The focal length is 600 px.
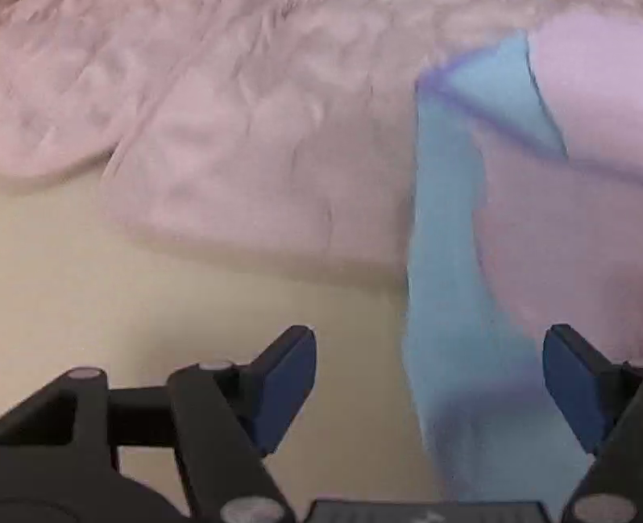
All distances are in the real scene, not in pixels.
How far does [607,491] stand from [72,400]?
0.080 metres

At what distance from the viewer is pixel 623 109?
0.323 meters

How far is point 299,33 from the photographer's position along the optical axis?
0.412m

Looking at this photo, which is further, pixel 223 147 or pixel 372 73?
pixel 372 73

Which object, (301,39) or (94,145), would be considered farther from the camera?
(301,39)

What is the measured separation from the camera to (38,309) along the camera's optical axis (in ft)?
0.789

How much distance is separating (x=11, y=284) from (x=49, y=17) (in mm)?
280

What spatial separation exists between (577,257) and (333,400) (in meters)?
0.116

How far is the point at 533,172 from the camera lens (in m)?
0.277

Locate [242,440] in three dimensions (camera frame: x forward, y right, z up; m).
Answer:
(0.081, -0.011, -0.025)

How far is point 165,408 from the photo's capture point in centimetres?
9.5

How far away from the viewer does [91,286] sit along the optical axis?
24.9 cm

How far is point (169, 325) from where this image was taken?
0.757 feet

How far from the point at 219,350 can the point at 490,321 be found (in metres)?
0.100

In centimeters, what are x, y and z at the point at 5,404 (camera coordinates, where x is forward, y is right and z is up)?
(20.5, -12.3, -5.7)

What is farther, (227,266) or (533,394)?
(227,266)

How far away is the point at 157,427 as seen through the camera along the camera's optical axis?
0.095 meters
